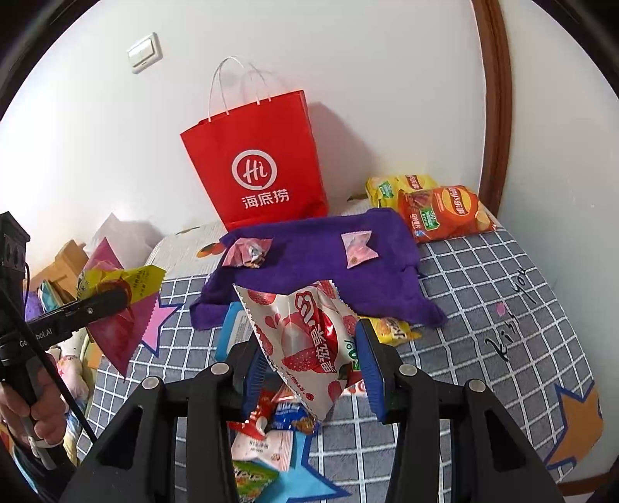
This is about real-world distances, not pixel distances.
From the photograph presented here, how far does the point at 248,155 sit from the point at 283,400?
1.268 ft

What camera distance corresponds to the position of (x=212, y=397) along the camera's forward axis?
0.062m

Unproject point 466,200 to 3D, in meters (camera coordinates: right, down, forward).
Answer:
(0.297, -0.122, 0.386)

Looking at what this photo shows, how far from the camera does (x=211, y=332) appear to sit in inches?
14.05

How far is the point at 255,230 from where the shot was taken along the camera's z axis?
484 millimetres

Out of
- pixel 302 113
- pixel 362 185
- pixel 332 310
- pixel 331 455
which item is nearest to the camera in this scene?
pixel 332 310

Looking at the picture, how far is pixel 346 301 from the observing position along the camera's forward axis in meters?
0.352

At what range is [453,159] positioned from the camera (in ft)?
1.675

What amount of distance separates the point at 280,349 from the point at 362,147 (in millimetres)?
523

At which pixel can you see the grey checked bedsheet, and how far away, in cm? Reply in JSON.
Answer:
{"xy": [483, 279], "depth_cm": 32.3}

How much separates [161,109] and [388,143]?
55.1 cm

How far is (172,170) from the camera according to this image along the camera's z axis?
1.643ft

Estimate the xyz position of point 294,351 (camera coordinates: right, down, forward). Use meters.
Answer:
(-0.008, 0.037, 0.094)

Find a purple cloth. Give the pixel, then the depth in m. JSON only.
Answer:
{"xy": [309, 255], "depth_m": 0.439}

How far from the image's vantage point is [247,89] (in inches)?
15.40

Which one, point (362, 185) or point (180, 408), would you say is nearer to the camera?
point (180, 408)

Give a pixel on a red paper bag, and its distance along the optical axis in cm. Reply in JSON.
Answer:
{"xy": [259, 166], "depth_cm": 39.8}

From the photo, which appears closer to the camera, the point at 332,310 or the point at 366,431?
the point at 332,310

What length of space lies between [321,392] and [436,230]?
386 mm

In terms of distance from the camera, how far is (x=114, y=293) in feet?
0.463
